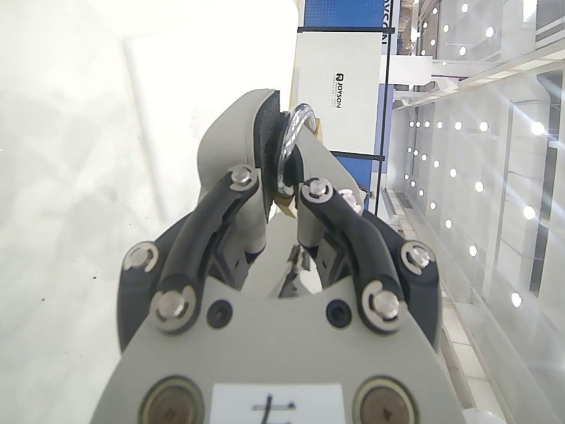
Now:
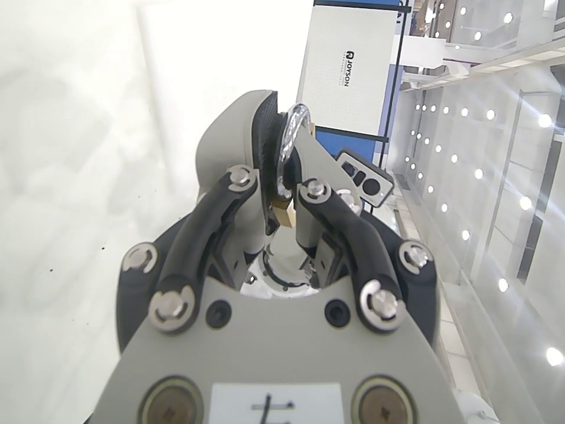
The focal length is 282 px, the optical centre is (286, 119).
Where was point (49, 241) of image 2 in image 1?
[40, 268]
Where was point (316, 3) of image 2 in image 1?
[301, 30]
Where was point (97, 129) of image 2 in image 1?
[87, 156]
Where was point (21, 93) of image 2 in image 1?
[13, 123]
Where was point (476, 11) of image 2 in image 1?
[458, 28]
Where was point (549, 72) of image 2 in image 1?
[536, 80]
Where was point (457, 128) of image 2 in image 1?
[452, 142]
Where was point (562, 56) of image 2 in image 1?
[546, 65]
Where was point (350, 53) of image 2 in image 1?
[340, 75]
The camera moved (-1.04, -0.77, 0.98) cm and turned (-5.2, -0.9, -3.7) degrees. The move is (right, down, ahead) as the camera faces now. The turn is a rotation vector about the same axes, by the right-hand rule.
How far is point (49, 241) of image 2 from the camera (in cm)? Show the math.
In image 1: (40, 268)
Lens distortion: too large to triangulate
Depth by eye ≈ 17.7 cm
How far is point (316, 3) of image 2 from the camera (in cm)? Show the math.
In image 1: (301, 30)
Lens distortion: small
With the camera's turn undone = (301, 30) rotated by (5.2, 0.9, 3.7) degrees = (313, 2)
Disparity in x = 313 − 316 = -3 px, too small to triangulate
Depth by eye ≈ 320.1 cm
